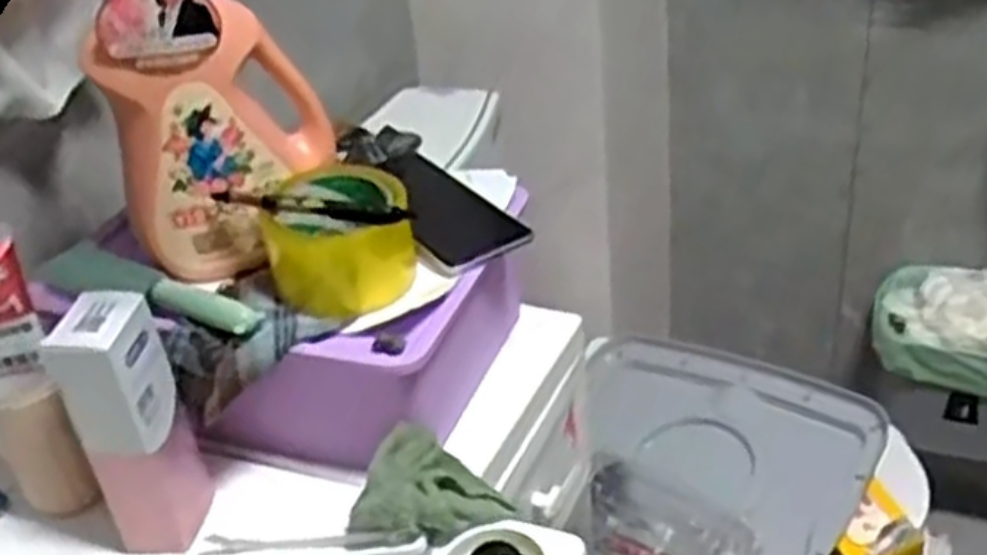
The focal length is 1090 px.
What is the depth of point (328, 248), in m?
0.722
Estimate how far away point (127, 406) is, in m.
0.667
